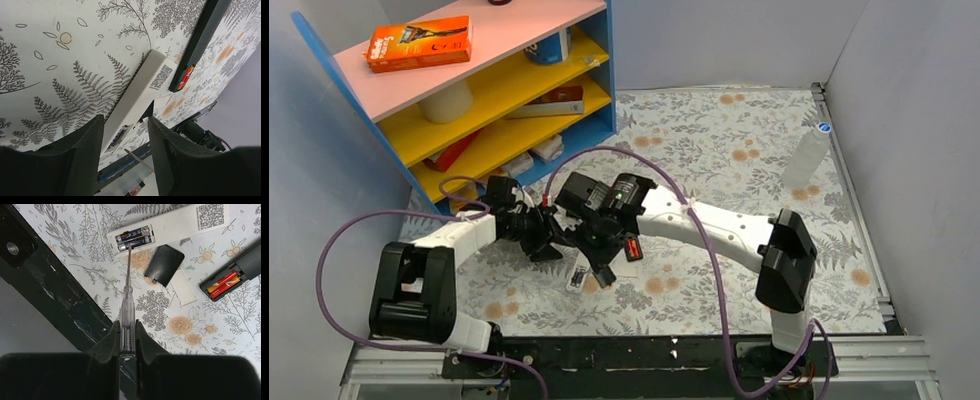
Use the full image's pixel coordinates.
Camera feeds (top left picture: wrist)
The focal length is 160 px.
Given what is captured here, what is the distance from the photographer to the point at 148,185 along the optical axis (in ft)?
2.94

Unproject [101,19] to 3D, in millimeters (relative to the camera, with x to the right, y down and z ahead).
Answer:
(-17, -54, 107)

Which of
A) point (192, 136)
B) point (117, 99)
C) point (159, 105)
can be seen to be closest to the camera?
point (117, 99)

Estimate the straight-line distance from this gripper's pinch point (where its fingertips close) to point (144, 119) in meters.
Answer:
0.14

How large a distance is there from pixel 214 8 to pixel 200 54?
6.5cm

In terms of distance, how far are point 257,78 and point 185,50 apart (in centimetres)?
61.8

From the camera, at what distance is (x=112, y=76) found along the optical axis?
0.495 feet

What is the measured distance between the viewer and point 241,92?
691 millimetres

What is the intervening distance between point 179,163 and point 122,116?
12.1 cm

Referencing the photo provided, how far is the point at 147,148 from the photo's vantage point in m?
0.45

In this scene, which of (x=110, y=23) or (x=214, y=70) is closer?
(x=110, y=23)

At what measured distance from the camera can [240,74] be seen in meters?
0.68

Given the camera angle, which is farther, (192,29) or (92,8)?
(192,29)

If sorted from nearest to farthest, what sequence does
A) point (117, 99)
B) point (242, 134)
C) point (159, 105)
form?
point (117, 99), point (159, 105), point (242, 134)

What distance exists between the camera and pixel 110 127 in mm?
188

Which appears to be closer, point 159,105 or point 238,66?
point 159,105

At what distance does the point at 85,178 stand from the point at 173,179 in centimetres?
4.7

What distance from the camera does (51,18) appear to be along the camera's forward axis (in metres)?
0.09

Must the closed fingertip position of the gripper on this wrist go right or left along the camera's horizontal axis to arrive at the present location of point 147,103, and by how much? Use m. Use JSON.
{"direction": "right", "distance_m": 0.025}

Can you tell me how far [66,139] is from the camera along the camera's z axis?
0.09m

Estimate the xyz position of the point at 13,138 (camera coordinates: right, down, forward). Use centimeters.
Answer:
(-8.7, 2.9, 12.1)

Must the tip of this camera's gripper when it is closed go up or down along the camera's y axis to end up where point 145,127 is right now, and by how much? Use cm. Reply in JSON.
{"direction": "down", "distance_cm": 3.6}

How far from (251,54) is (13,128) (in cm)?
81.0

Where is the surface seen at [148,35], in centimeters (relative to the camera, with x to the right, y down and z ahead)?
(2.0, -5.9, 14.8)

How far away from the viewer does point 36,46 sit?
0.09m

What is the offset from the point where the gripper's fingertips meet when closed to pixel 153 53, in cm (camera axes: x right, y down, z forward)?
(2.7, -6.4, 1.2)

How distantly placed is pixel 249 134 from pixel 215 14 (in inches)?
28.82
